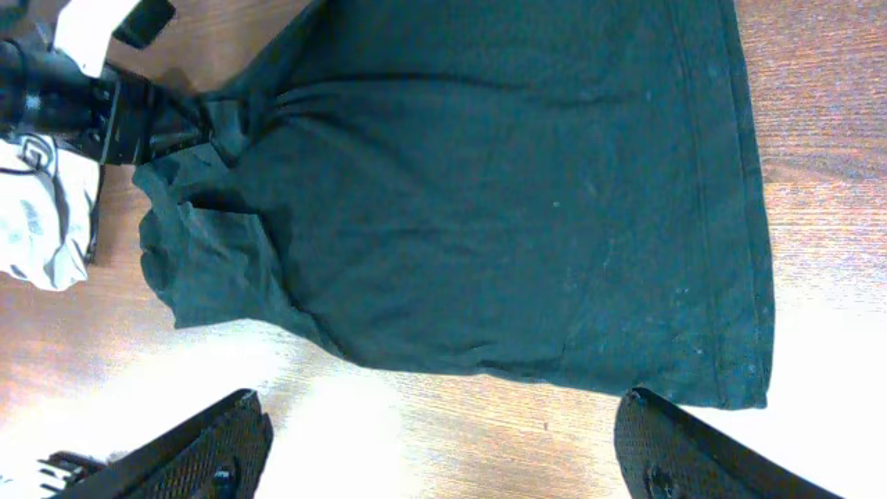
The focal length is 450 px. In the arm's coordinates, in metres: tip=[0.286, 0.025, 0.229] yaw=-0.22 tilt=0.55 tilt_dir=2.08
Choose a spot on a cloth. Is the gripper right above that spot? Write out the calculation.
Cloth: pixel (476, 207)
Going straight down, the gripper lands at: (571, 290)
Gap right in the picture ≈ -0.071 m
Gap up in the picture ≈ 0.059 m
Picture right, in the arm's axes = (cos(yaw), sin(yaw)) = (cos(-0.22), sin(-0.22)) = (0.976, -0.218)
Picture up, in the arm's axes = (-sin(yaw), cos(yaw)) = (0.218, 0.976)
Move = gap right * picture right + gap up * picture up = -0.071 * (0.976, -0.218) + 0.059 * (0.218, 0.976) = (-0.056, 0.073) m
Goal = tip + move = (0.286, 0.025) + (-0.056, 0.073) = (0.230, 0.098) m
Length of the move = sqrt((-0.056)^2 + 0.073^2) = 0.092 m
Lined up (within 0.02 m)? 0.092 >= 0.02, so no
